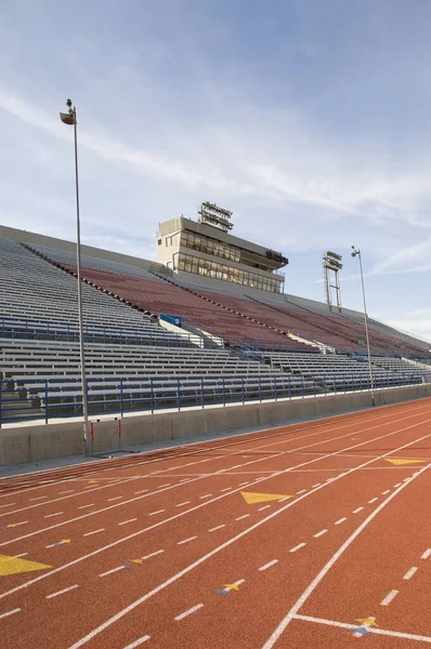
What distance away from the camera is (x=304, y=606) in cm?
403

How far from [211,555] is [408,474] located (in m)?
5.65

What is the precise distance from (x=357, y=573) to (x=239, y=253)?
5491 centimetres

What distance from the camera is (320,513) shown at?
6766 millimetres

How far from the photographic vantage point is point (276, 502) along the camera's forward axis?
24.2 ft

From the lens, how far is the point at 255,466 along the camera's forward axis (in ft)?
33.9

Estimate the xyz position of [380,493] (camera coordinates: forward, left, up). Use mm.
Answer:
(7785, -2897, -2973)

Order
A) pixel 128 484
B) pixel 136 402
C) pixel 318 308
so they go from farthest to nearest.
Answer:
pixel 318 308 > pixel 136 402 > pixel 128 484

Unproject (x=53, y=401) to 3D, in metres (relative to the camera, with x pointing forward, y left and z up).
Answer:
(14.41, 5.26, -2.51)

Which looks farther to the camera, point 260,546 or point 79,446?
point 79,446

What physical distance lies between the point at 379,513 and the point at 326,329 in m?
45.0

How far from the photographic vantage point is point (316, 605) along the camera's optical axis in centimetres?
405

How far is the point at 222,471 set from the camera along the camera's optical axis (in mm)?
9945

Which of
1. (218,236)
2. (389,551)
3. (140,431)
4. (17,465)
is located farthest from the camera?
(218,236)

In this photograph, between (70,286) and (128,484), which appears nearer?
(128,484)

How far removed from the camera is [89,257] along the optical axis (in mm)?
41500

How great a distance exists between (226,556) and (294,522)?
5.00ft

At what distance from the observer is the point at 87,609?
4039mm

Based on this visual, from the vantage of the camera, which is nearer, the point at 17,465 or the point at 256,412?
the point at 17,465

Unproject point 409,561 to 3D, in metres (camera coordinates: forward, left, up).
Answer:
(4.95, -2.17, -2.65)

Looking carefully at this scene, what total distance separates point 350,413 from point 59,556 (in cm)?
2002

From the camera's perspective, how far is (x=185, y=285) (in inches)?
1861

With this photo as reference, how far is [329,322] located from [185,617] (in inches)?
2135
